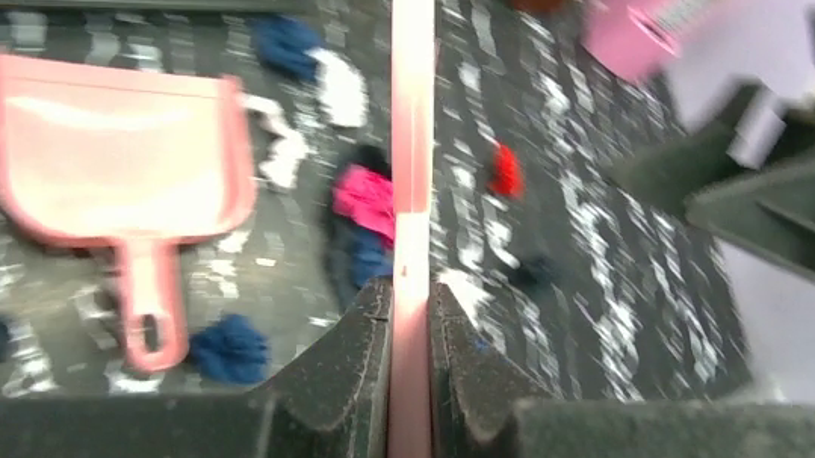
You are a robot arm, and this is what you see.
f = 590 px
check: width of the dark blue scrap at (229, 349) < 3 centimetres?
No
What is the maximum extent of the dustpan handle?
7.7 centimetres
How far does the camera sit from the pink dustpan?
37.6 centimetres
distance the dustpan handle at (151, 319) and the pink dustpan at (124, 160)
11.1 centimetres
